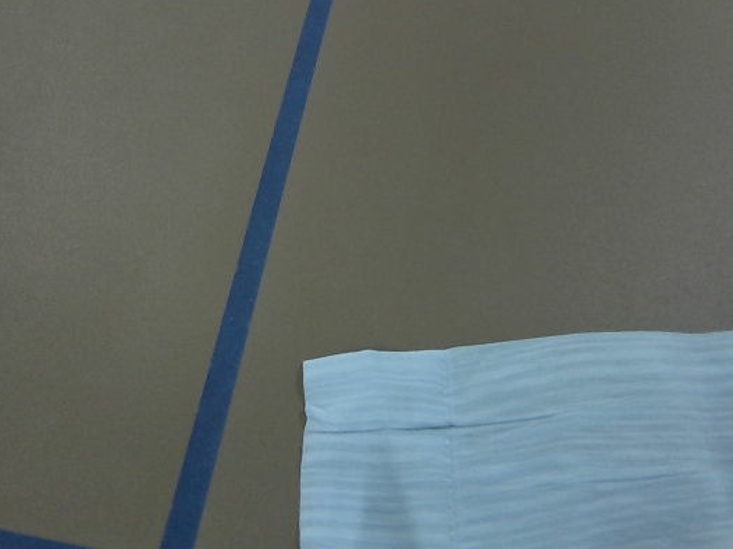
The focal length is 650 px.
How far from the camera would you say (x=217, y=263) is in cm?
23.2

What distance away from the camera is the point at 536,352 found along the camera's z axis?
0.732 feet

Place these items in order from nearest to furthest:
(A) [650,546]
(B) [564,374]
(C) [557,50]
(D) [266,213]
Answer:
(A) [650,546], (B) [564,374], (D) [266,213], (C) [557,50]

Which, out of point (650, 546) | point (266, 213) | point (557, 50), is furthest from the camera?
point (557, 50)

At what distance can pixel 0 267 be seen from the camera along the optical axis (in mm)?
227

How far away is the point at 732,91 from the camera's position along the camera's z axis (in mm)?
279

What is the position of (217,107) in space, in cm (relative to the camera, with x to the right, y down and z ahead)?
(-6.1, -6.8, 26.1)

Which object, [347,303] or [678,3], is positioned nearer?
[347,303]

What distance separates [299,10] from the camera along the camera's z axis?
0.286 metres

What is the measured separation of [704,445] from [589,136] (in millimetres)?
124

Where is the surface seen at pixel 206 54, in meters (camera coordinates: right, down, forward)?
(-0.068, -0.094, 0.273)

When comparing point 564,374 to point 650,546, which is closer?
point 650,546

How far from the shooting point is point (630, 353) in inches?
8.82

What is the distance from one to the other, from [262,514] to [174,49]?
0.193 meters

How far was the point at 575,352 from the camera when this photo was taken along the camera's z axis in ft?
0.734

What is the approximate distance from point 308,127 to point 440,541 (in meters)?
0.160

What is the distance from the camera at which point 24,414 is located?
20.6cm

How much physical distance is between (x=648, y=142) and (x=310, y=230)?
14.2 cm

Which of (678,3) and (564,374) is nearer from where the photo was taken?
(564,374)

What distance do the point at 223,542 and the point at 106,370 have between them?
6.8 cm

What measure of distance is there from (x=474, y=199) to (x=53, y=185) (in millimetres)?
161

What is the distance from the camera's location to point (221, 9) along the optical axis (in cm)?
28.4

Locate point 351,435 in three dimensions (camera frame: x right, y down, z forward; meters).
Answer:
(-0.005, 0.051, 0.207)
